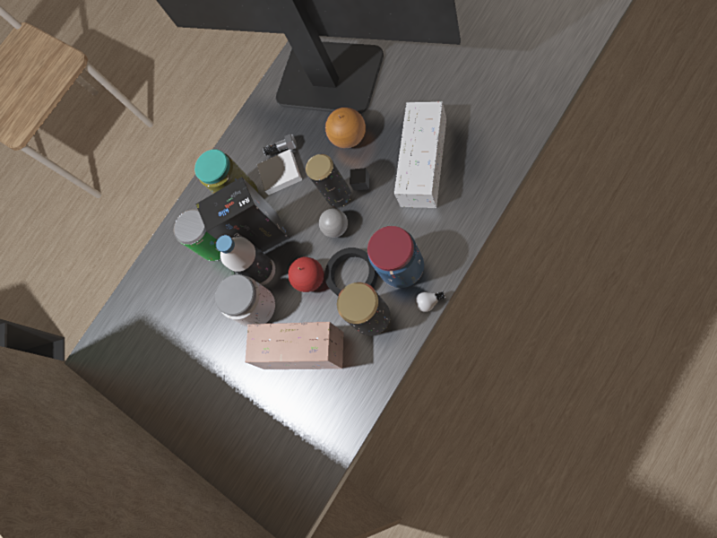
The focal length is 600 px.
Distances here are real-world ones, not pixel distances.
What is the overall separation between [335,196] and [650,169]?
133.7cm

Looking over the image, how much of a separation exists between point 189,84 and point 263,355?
1939 millimetres

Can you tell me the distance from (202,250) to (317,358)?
343mm

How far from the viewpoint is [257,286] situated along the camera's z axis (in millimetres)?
1127

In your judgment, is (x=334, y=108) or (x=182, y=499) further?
(x=334, y=108)

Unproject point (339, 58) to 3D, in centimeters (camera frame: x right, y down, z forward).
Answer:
(-4.2, -46.2, 132.8)

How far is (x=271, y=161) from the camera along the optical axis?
127.8 cm

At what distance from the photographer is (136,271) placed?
130.6 centimetres

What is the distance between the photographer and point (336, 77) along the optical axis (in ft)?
4.263

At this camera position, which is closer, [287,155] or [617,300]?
[287,155]

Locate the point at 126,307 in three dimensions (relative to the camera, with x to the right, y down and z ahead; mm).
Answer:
(-492, 81, 1284)

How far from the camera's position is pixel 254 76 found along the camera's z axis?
2.576 meters

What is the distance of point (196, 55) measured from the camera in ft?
8.850

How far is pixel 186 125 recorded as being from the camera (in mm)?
2589

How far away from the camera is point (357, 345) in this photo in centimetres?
112.7

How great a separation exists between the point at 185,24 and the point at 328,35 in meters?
0.329

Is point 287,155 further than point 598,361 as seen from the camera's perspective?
No
